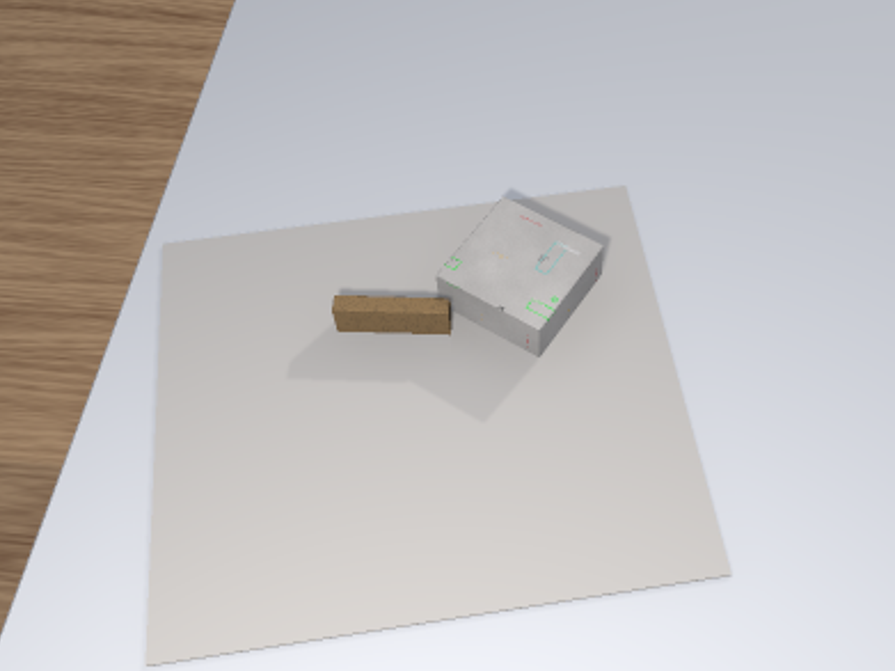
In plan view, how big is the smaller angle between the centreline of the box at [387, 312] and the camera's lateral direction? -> 5°
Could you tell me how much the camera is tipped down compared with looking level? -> 57°
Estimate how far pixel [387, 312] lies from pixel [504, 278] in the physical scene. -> 3 inches
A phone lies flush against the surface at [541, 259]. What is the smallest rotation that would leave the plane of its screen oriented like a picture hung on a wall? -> 90°
